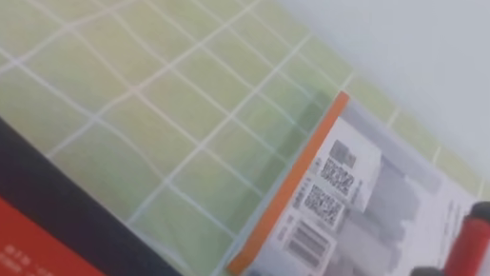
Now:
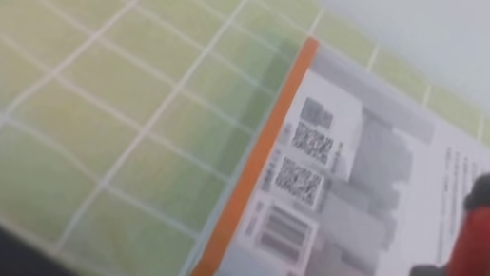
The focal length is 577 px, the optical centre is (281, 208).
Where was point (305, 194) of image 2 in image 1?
[328, 216]
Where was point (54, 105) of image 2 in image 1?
[134, 114]
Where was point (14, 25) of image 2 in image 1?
[108, 47]
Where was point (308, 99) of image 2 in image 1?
[337, 141]
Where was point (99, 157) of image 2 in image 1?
[165, 161]
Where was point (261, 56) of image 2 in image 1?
[299, 102]
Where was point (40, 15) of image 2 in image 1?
[128, 43]
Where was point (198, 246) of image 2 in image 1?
[236, 244]
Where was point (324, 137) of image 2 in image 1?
[347, 174]
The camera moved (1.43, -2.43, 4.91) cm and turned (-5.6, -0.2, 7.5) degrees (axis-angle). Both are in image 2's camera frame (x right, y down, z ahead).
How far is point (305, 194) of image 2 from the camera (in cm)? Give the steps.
In image 1: (328, 216)
Lens distortion: small
With the camera's turn undone = (328, 216) rotated by (5.6, 0.2, -7.5) degrees = (327, 153)
Disparity in y = 153 - 194 = -41 px
Pixels from centre = 153 - 208 = -55 px
Depth = (focal length · move down - pixels from centre · move ahead) / disparity = (577 · (-2.43) - (-55) · 4.91) / (-41) = (-1402.11 - (-270.05)) / (-41) = -1132.06 / (-41) = 27.6 cm
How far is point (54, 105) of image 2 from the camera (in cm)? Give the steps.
In image 1: (134, 114)
Lens distortion: small
With the camera's turn undone = (134, 114) rotated by (5.6, 0.2, -7.5) degrees = (118, 76)
Disparity in x = 118 - 54 = 64 px
Pixels from centre = 118 - 281 = -163 px
Depth = (focal length · move right - pixels from centre · move ahead) / disparity = (577 · 1.43 - (-163) · 4.91) / 64 = (825.11 - (-800.33)) / 64 = 1625.44 / 64 = 25.4 cm
